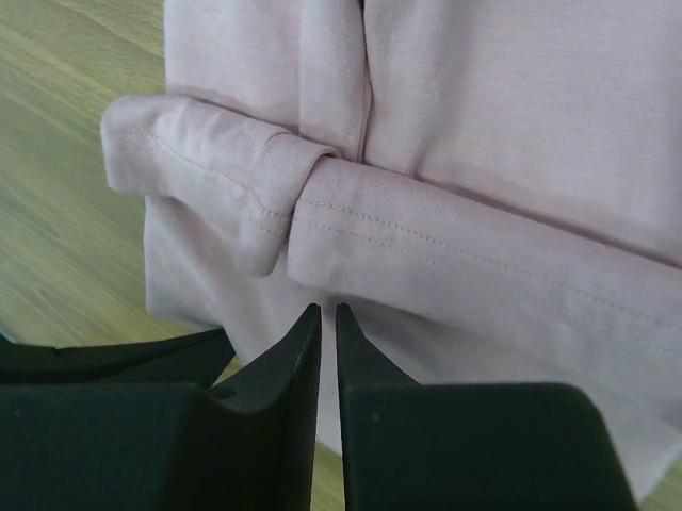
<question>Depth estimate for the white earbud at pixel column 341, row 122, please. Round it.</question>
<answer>I'd need a view that shows the white earbud, and this one doesn't.</answer>
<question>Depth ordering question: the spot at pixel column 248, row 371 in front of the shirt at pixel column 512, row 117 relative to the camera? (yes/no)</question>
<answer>Yes</answer>
